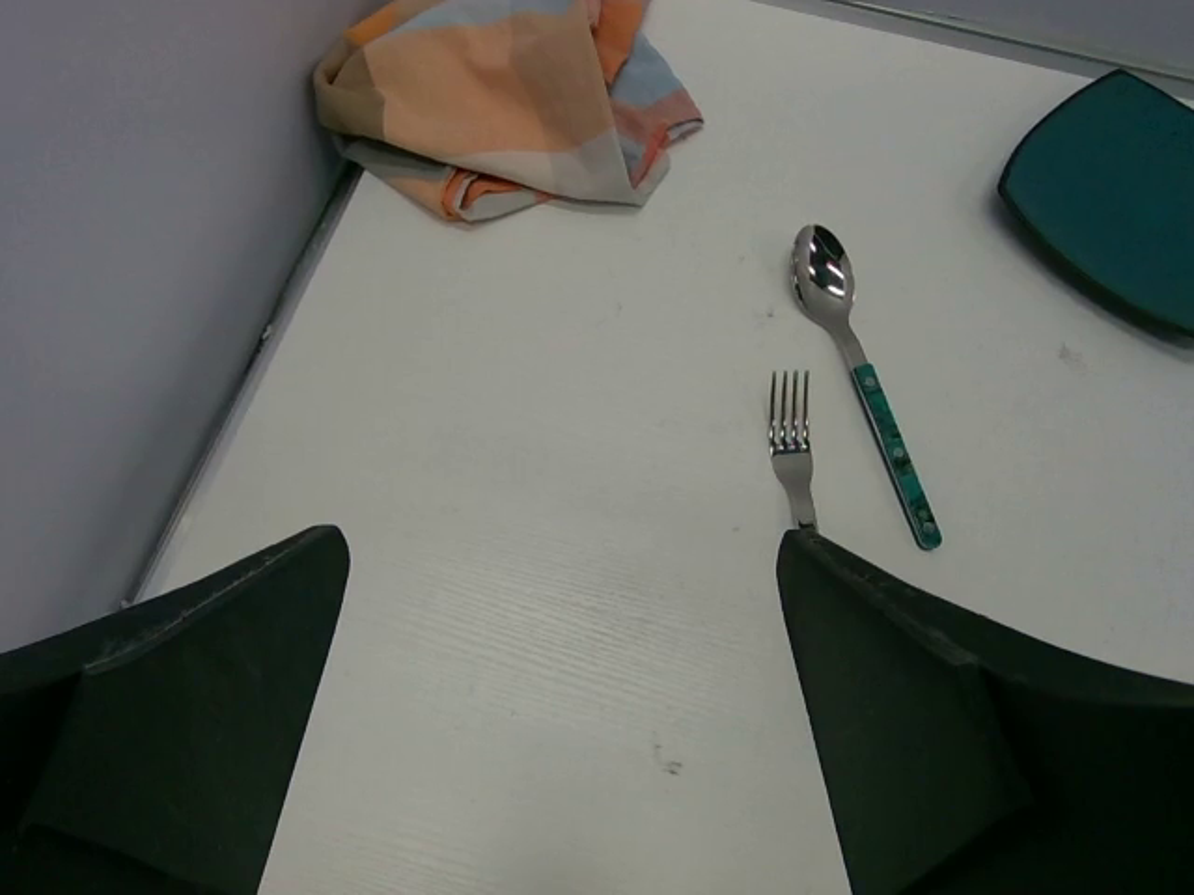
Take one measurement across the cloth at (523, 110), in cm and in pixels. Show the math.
True size ≈ 25.4 cm
Edge pixels: (318, 110), (696, 110)
Apparent size = 696 - 318 = 378 px
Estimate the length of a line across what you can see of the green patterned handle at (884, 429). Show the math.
True size ≈ 11.2 cm
Edge pixels: (859, 365), (932, 547)
Apparent size = sqrt((932 - 859)^2 + (547 - 365)^2) = 196 px
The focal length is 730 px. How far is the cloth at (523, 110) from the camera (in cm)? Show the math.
Distance from the camera = focal length * true size / apparent size = 730 * 25.4 / 378 = 49.1 cm
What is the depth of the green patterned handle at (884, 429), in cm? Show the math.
Distance from the camera = focal length * true size / apparent size = 730 * 11.2 / 196 = 41.7 cm
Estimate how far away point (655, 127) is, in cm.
49.7
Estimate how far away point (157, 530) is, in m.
0.412
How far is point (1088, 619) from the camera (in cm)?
38.9
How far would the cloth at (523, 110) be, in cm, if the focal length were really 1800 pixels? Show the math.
Distance from the camera = focal length * true size / apparent size = 1800 * 25.4 / 378 = 121.0 cm
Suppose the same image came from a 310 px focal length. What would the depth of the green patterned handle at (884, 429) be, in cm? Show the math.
Distance from the camera = focal length * true size / apparent size = 310 * 11.2 / 196 = 17.7 cm
